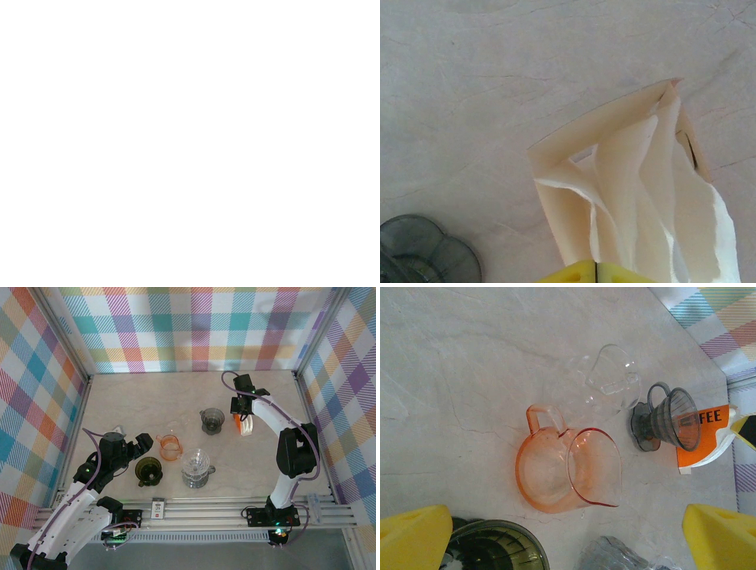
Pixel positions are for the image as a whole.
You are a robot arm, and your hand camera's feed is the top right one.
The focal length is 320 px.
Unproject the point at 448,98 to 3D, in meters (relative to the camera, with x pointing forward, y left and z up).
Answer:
(0.217, 0.079, 0.028)

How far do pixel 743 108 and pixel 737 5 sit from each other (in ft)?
0.227

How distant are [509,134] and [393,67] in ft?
0.300

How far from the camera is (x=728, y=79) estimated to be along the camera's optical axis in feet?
0.662

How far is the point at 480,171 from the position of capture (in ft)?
0.688

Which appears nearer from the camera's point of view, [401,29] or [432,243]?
[432,243]

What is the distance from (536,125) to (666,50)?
0.099 metres

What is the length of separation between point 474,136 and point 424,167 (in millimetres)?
38

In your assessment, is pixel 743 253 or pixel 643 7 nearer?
pixel 743 253

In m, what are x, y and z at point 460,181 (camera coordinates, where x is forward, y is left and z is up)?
(0.210, 0.070, -0.026)

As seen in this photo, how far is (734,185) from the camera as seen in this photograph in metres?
0.194

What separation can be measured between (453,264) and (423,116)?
98mm

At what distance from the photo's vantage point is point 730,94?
201 millimetres

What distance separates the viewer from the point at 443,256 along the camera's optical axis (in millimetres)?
202

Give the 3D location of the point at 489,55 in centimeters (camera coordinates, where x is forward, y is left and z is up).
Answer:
(21.8, 5.1, 5.7)

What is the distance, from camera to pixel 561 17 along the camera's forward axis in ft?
0.712

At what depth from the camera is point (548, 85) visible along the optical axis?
212 millimetres

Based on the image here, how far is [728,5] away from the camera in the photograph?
0.681 feet

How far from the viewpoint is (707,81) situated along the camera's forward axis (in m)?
0.203
